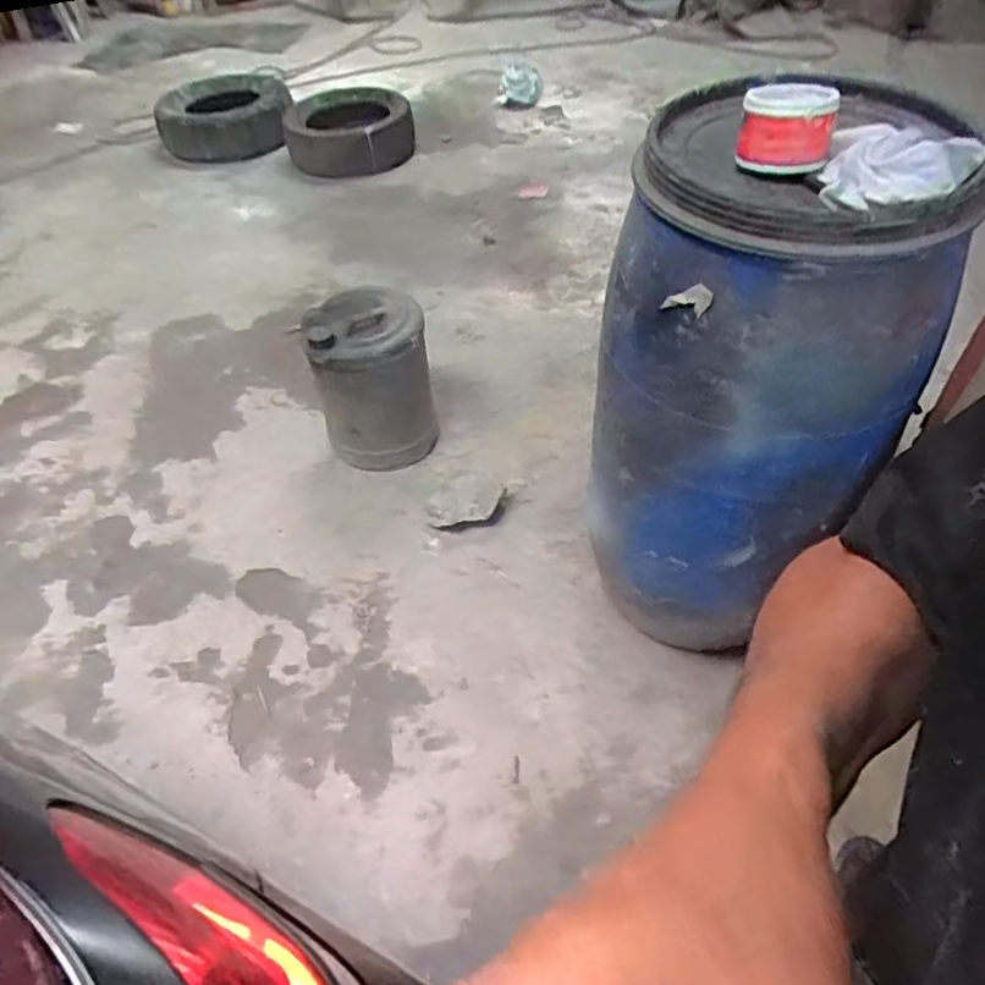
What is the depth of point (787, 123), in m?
0.887
